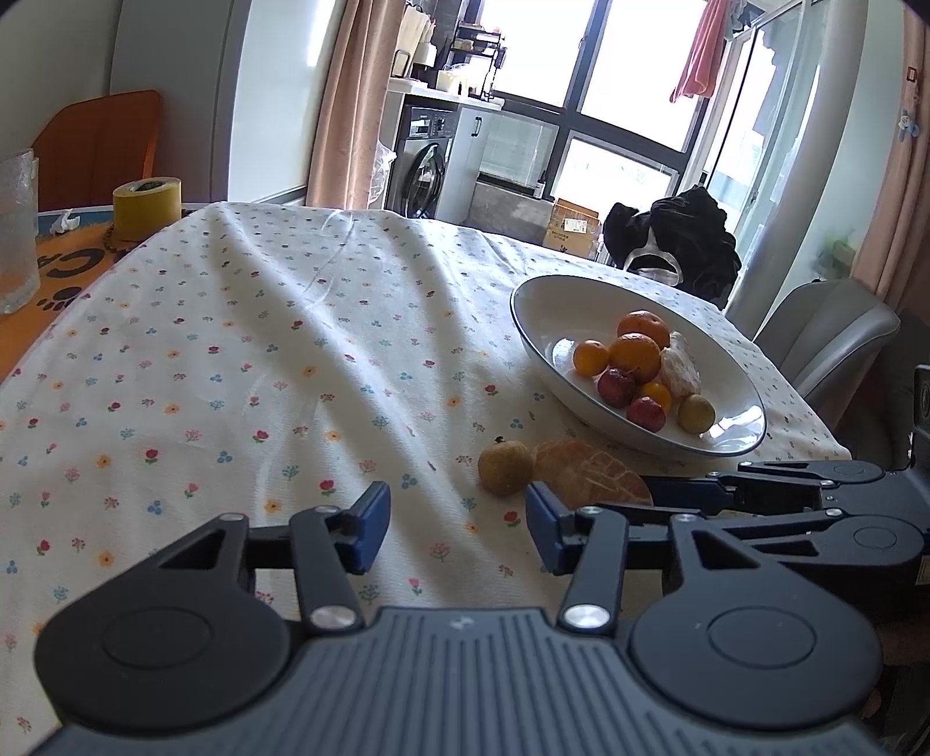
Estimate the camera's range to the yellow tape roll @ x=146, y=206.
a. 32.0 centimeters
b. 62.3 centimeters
a.
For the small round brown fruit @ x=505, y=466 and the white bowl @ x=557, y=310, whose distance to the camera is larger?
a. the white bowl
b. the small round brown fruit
a.
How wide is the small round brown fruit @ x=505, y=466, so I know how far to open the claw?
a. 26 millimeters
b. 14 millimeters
a.
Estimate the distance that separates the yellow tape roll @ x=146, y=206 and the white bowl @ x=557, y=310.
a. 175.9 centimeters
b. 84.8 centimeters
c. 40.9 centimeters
c.
